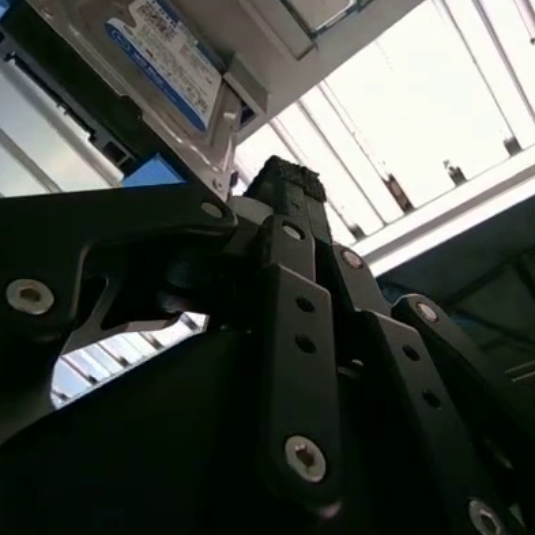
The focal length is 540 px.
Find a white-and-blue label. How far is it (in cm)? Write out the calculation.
Pixel: (159, 44)
Endpoints: (131, 14), (214, 104)
Span in the image = √((214 − 131)² + (104 − 14)²) = 122 px
Real span ≈ 5.6 cm
Depth = focal length × real span ÷ span in the image = 540 × 5.6 ÷ 122 = 24.8 cm
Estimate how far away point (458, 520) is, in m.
0.065
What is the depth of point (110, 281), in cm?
10.0
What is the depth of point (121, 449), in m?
0.065
